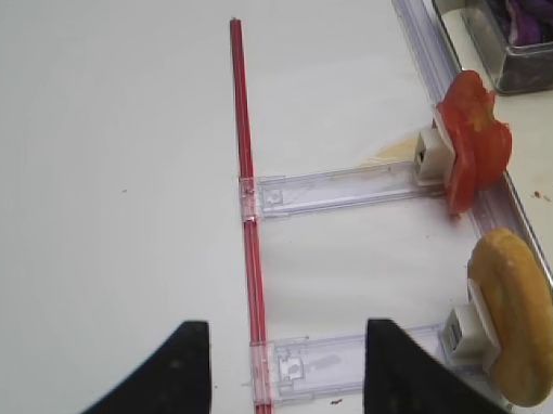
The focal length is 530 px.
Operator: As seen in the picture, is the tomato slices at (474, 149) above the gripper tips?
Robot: Yes.
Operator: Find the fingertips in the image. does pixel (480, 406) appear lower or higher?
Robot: Lower.
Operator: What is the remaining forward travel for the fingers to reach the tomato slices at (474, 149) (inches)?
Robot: 10.0 in.
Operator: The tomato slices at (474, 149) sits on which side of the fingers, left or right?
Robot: Right.
